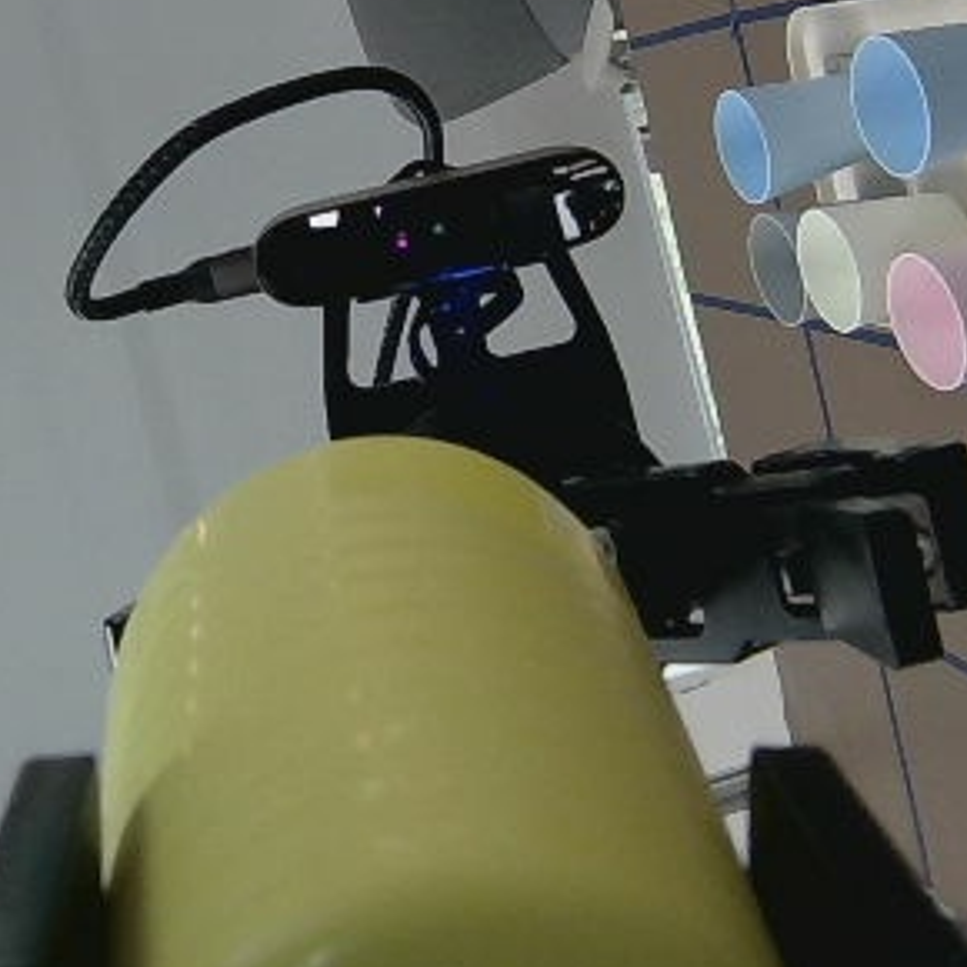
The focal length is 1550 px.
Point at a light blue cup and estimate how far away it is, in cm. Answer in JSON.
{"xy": [788, 135], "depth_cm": 97.8}
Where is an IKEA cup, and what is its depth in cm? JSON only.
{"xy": [848, 241], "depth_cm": 91.7}
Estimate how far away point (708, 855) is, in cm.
12.6
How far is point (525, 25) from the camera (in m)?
2.16
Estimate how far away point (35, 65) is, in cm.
222.3
